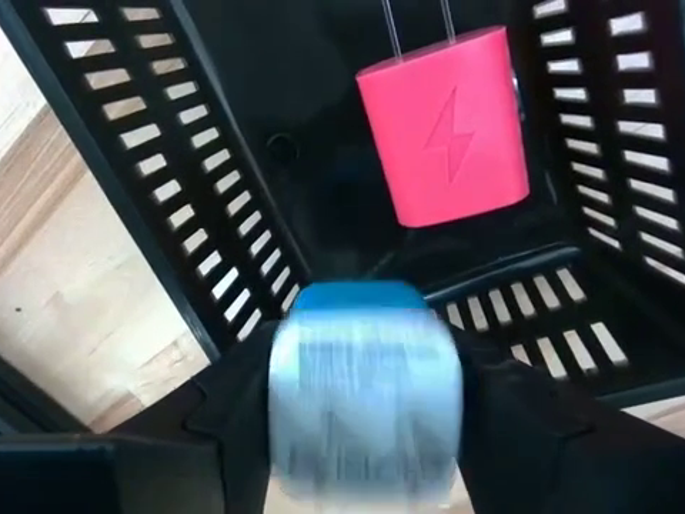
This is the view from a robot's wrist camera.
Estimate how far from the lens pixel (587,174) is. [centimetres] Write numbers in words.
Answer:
fourteen centimetres
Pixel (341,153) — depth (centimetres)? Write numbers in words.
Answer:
fifteen centimetres
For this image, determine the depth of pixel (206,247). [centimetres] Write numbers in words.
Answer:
thirteen centimetres
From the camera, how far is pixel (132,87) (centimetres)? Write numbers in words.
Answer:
twelve centimetres
